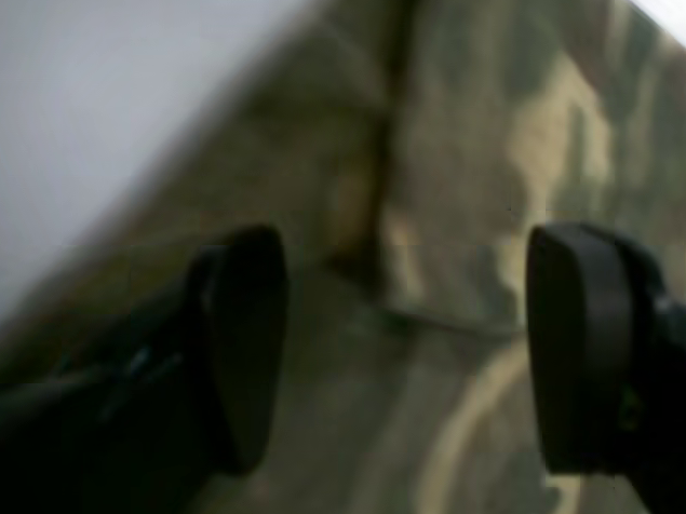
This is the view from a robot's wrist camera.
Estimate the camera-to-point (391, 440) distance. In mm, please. 138 millimetres or so.
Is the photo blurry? Yes, it's blurry.
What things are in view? Camouflage fabric, gripper fingers, a pale surface
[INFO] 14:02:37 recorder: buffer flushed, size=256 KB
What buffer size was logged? 256 KB
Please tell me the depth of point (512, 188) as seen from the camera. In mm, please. 153 millimetres.
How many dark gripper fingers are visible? There are two dark gripper fingers.
